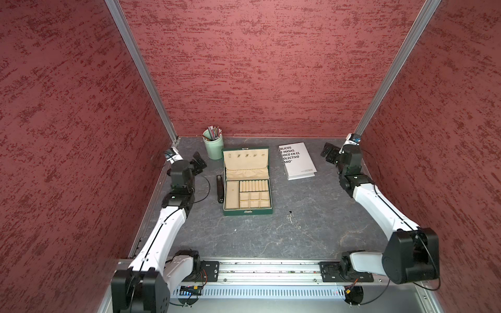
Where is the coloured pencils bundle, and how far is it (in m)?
(215, 132), 1.057 m
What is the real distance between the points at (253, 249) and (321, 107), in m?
0.83
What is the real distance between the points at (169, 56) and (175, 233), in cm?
78.1
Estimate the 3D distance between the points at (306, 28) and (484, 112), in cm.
65.3
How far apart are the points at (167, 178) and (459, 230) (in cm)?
124.2
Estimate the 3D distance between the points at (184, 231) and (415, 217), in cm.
100.4
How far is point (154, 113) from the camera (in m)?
1.05
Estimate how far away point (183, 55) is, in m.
0.86
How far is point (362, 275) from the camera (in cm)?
74.3
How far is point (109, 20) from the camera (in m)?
0.72
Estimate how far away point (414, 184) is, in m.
0.81
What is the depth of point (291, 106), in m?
1.09
